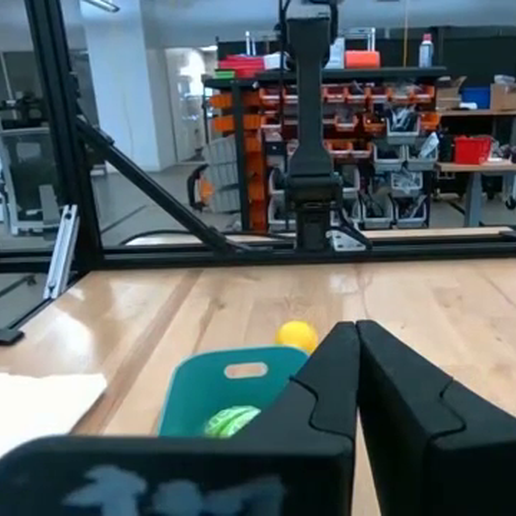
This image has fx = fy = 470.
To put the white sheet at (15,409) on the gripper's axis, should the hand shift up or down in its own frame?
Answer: down
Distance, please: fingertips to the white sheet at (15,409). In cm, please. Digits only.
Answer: 38.6
